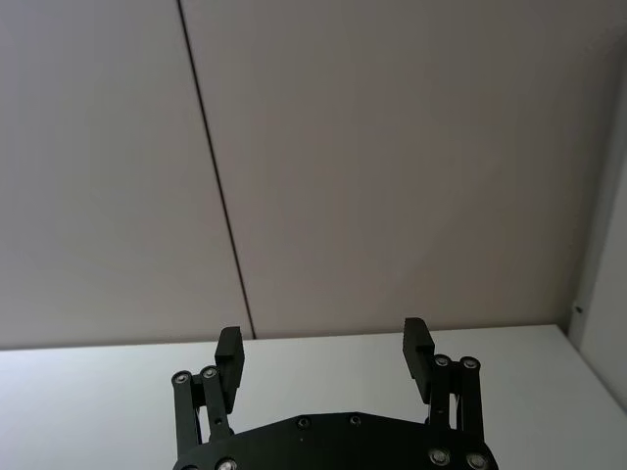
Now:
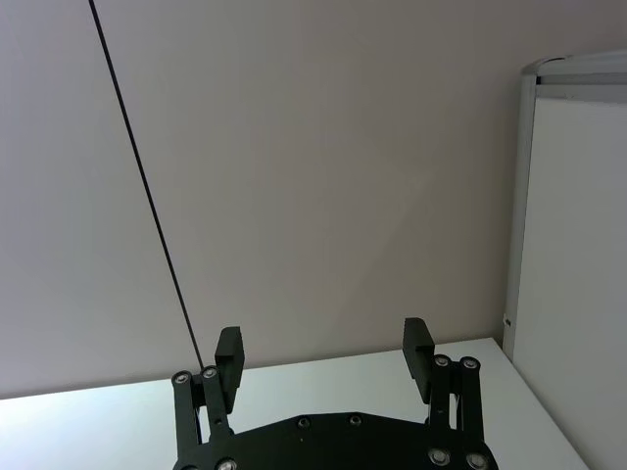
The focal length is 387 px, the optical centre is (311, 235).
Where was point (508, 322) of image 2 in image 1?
[579, 310]
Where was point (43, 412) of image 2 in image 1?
[97, 363]
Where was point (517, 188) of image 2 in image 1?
[608, 163]
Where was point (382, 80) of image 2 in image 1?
[465, 37]
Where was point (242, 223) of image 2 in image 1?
[300, 188]
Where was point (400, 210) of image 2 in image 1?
[469, 182]
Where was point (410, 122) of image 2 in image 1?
[492, 85]
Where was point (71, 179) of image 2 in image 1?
[131, 134]
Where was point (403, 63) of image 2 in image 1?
[491, 17]
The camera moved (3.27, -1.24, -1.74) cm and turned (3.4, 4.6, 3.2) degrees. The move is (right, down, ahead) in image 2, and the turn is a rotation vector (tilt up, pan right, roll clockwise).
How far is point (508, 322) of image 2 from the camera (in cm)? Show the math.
Match in image 1: (579, 310)
Lens distortion: small
Corrected for the turn = (579, 310) rotated by (-3.4, -4.6, -3.2) degrees = (542, 316)
Parallax in x = 542 - 508 = 34 px
Pixels from centre = 542 - 311 = 231 px
Depth = (focal length * move right - pixels from centre * move ahead) / parallax = (387 * 3.27 - 231 * (-1.74)) / 34 = (1265.49 - (-401.94)) / 34 = 1667.43 / 34 = 49.0 cm
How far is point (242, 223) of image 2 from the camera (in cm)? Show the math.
Match in image 1: (300, 188)
Lens distortion: small
Corrected for the turn = (300, 188) rotated by (-3.4, -4.6, -3.2) degrees = (267, 213)
Parallax in x = 267 - 242 = 25 px
Pixels from centre = 267 - 311 = -44 px
Depth = (focal length * move right - pixels from centre * move ahead) / parallax = (387 * 3.27 - (-44) * (-1.74)) / 25 = (1265.49 - 76.56) / 25 = 1188.93 / 25 = 47.6 cm
